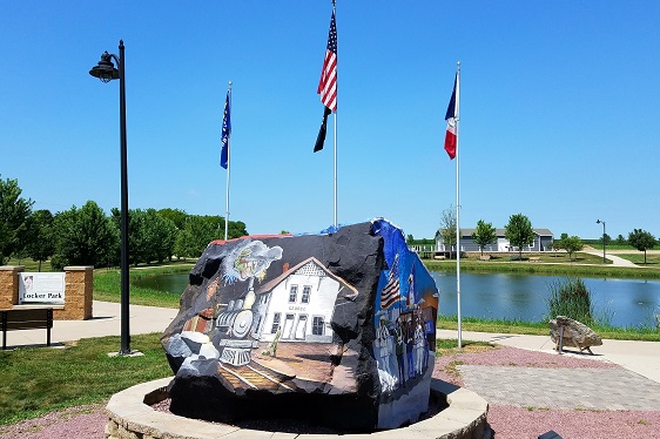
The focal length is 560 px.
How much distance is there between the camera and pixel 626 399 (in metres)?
8.48

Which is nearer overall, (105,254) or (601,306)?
(601,306)

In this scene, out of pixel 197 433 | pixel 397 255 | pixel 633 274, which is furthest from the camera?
pixel 633 274

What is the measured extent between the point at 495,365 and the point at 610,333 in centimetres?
655

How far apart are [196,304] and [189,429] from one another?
64.7 inches

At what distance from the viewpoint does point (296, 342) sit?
18.0 ft

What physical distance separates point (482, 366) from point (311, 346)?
6456 millimetres

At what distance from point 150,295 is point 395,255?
23341mm

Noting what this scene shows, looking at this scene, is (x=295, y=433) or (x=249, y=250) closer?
(x=295, y=433)

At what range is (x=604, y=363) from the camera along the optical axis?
1149cm

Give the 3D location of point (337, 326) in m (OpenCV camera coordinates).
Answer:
(0.07, 1.02, 5.36)

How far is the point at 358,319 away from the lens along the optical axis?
209 inches

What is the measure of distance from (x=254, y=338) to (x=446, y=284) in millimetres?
32831

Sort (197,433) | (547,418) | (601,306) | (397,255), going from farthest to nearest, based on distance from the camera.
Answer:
1. (601,306)
2. (547,418)
3. (397,255)
4. (197,433)

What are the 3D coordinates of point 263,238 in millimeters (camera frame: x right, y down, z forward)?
(-754, 221, 6399)

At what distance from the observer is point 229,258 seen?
650 centimetres

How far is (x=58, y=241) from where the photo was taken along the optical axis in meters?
51.8

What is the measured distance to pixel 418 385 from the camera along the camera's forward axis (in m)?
6.32

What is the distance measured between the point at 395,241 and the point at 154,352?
23.6 ft

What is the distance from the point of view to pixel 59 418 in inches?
266

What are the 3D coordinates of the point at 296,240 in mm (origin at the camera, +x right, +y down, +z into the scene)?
(-370, 228, 6231)

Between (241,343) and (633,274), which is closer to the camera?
(241,343)

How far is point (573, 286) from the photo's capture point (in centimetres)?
2004
